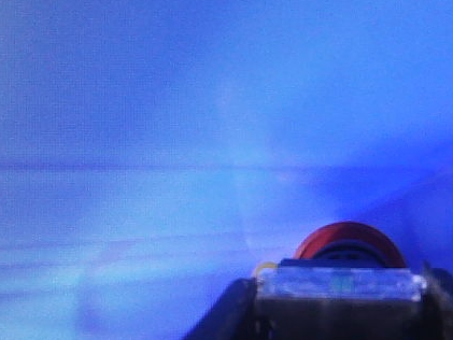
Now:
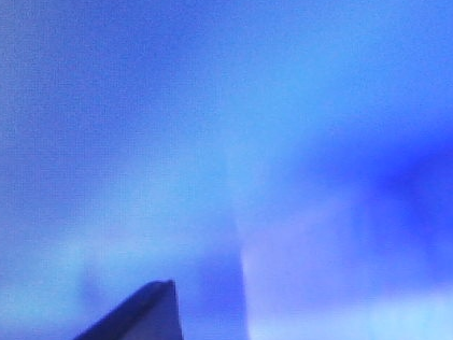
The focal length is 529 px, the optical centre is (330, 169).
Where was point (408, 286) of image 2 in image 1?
hidden
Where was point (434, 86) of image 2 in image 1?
out of view
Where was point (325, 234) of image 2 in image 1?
hidden
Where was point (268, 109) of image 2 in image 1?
[302, 103]
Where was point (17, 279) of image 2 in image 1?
[9, 311]
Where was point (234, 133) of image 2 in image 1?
[259, 136]
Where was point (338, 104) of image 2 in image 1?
[382, 97]
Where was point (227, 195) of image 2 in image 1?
[243, 210]
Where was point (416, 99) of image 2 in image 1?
out of view
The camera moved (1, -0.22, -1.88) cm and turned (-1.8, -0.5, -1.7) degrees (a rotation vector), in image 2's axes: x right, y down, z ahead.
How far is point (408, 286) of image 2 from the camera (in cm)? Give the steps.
Match in image 1: hidden, so can't triangulate
Estimated depth ≈ 17.9 cm
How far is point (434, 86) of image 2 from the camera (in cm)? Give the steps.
Match in image 1: out of view, so can't triangulate
Estimated depth ≈ 12.1 cm
